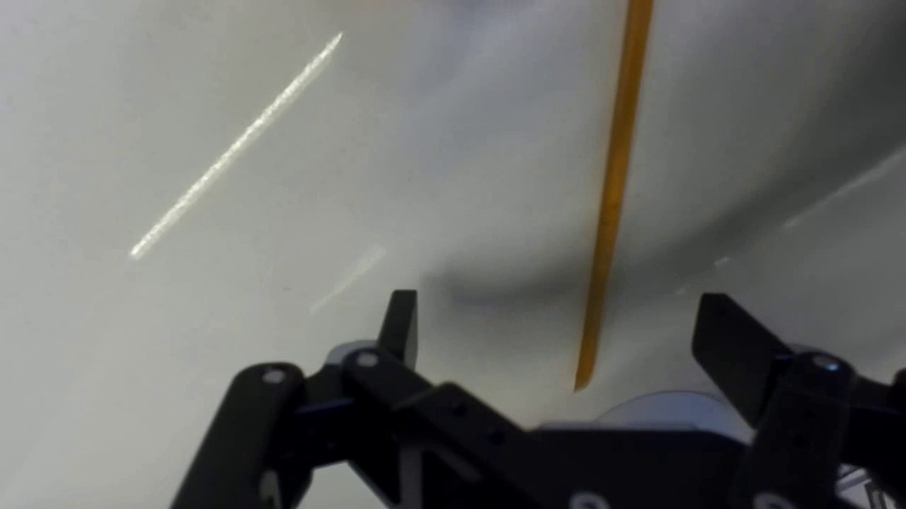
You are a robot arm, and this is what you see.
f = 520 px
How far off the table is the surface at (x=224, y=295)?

0 millimeters

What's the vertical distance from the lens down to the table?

143 millimeters

